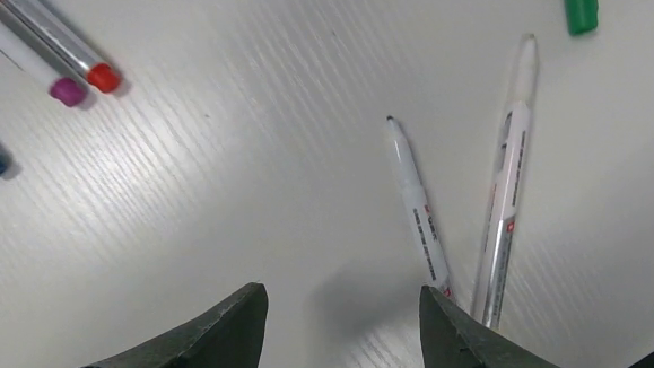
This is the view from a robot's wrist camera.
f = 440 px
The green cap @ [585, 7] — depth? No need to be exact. 175 millimeters
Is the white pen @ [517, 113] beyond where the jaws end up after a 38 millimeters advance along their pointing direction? yes
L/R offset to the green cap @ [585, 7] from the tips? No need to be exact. right: 88 millimeters
